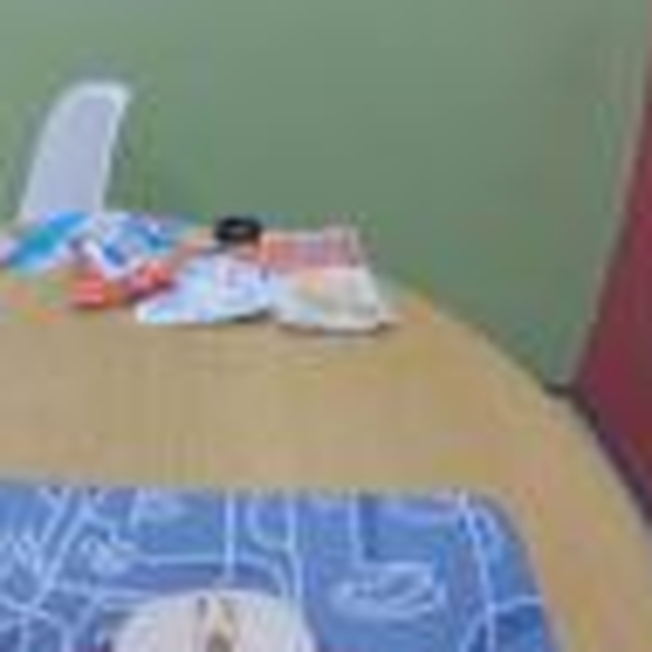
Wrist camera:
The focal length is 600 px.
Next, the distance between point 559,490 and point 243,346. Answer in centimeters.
The distance is about 21.8 cm.
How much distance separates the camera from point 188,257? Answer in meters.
That's 0.484 m.
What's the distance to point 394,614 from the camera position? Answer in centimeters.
The camera is 22.4 cm from point 394,614.
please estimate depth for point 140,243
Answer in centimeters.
45.6 cm from the camera.
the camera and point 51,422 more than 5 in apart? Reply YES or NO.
YES
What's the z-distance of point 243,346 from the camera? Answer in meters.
Looks like 0.394 m.
